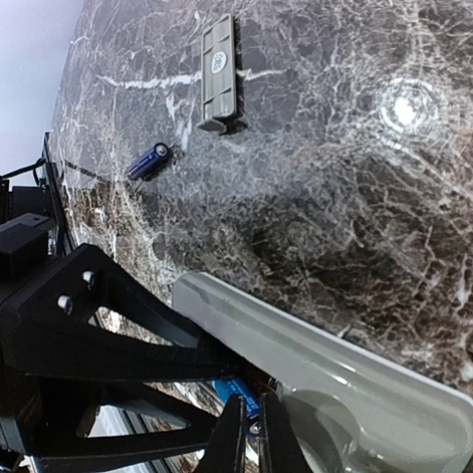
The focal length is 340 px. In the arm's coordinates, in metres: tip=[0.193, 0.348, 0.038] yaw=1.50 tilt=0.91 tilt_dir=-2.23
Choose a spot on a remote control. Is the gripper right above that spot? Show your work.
Remote control: pixel (363, 394)
Going straight down, the gripper lands at: (314, 379)
Gap right in the picture ~ 0.028 m
Gap up in the picture ~ 0.008 m (measured in the arm's xy plane; from this camera angle, the point appears below the landing spot)
Picture right, in the arm's axes = (cos(yaw), sin(yaw)) = (cos(1.50), sin(1.50)) = (0.071, 0.997)
Picture up, in the arm's axes = (-sin(yaw), cos(yaw)) = (-0.997, 0.071)
Move = gap right * picture right + gap up * picture up = 0.028 * (0.071, 0.997) + 0.008 * (-0.997, 0.071) = (-0.006, 0.028) m
New position = tip + move = (0.193, 0.348) + (-0.006, 0.028) = (0.187, 0.376) m
Length of the move = sqrt((-0.006)**2 + 0.028**2) = 0.029 m
Lined up (within 0.02 m)? 0.029 >= 0.02, so no
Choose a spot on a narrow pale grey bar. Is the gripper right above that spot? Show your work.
Narrow pale grey bar: pixel (217, 72)
Going straight down, the gripper lands at: (314, 379)
Gap right in the picture ~ -0.051 m
Gap up in the picture ~ 0.128 m
Picture right, in the arm's axes = (cos(yaw), sin(yaw)) = (cos(1.50), sin(1.50)) = (0.071, 0.997)
Picture up, in the arm's axes = (-sin(yaw), cos(yaw)) = (-0.997, 0.071)
Move = gap right * picture right + gap up * picture up = -0.051 * (0.071, 0.997) + 0.128 * (-0.997, 0.071) = (-0.131, -0.042) m
New position = tip + move = (0.193, 0.348) + (-0.131, -0.042) = (0.062, 0.306) m
Length of the move = sqrt((-0.131)**2 + (-0.042)**2) = 0.138 m
Lined up (within 0.02 m)? 0.138 >= 0.02, so no
